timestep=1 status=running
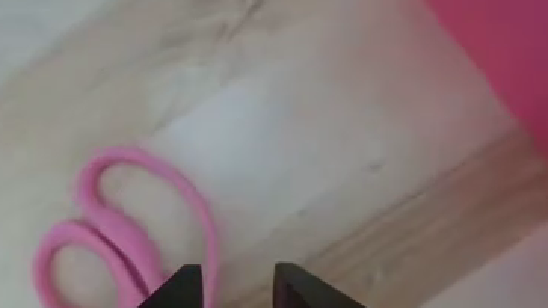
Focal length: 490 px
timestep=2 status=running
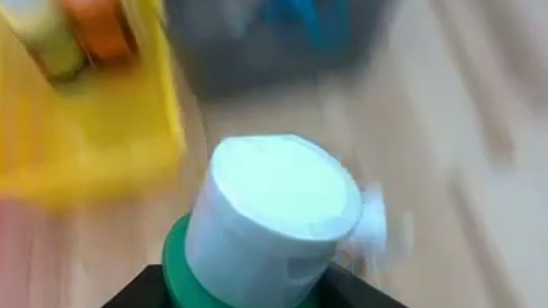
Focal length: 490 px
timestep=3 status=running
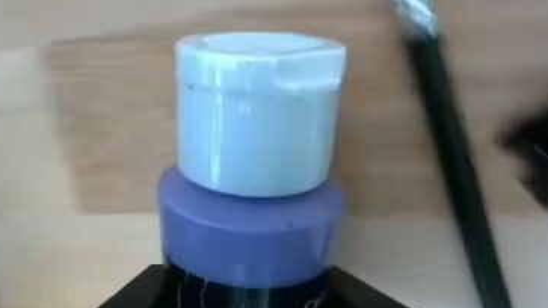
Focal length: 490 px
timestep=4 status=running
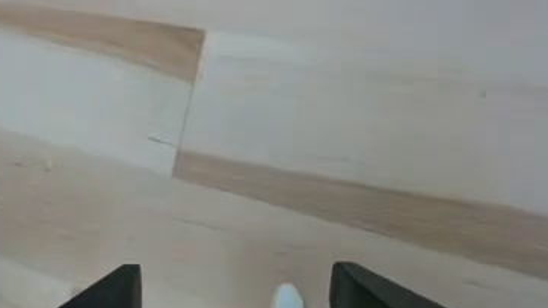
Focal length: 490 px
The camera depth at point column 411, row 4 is 13.3 cm.
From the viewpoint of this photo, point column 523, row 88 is 12.5 cm away.
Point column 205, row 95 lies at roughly 14.5 cm from the camera.
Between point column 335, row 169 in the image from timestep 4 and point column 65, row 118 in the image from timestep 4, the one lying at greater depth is point column 65, row 118 in the image from timestep 4.
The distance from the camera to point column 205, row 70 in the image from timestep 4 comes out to 14.6 cm.
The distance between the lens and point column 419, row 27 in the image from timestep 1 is 15.9 cm.
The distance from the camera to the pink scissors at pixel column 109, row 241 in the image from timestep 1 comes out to 14.3 cm.
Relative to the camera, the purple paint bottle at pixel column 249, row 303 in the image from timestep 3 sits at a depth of 8.1 cm.
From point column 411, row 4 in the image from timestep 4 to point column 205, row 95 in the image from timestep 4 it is 5.9 cm.
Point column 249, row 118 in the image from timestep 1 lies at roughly 15.2 cm from the camera.
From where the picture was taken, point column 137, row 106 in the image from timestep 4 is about 15.1 cm away.
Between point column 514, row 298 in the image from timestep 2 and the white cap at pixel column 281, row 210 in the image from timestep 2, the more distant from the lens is point column 514, row 298 in the image from timestep 2.
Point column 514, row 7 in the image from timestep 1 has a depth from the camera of 16.1 cm.
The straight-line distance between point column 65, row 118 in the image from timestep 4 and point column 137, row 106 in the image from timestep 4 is 2.8 cm.
